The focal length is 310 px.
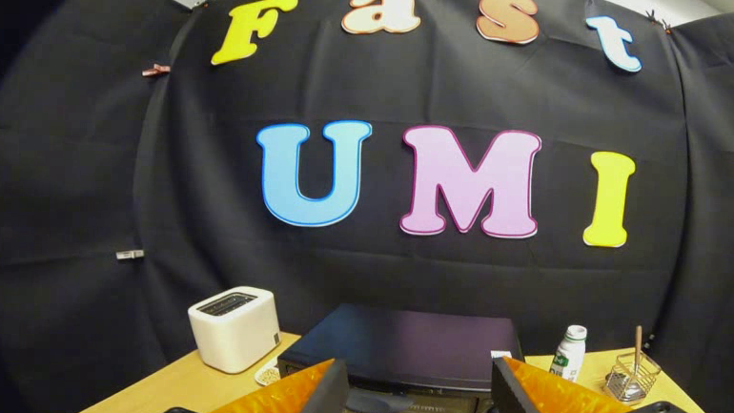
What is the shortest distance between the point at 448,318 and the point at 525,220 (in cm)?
41.7

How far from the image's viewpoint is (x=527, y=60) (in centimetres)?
75.1

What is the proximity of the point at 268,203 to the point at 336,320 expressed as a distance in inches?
19.67

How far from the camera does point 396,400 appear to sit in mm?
284

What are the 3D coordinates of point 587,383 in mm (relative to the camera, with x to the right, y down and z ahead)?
(441, 422, 423)

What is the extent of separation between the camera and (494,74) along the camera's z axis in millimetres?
768

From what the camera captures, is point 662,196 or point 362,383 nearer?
point 362,383

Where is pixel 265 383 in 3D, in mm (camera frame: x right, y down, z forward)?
(-221, 388, 502)

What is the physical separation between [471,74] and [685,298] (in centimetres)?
109.1

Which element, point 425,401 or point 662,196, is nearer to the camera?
point 425,401

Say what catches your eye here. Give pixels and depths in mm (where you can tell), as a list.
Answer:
- white toaster [234, 328]: 557 mm
- wire basket [624, 382]
- oven [405, 382]: 298 mm
- small white bottle [570, 352]: 384 mm

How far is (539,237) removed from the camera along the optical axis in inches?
29.03

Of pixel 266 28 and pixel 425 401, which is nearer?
pixel 425 401

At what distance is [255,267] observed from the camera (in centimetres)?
88.3

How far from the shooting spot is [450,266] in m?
0.78

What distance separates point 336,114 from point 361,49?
0.26 metres

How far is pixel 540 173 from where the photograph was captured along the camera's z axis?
74.2cm

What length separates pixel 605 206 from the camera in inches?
27.58
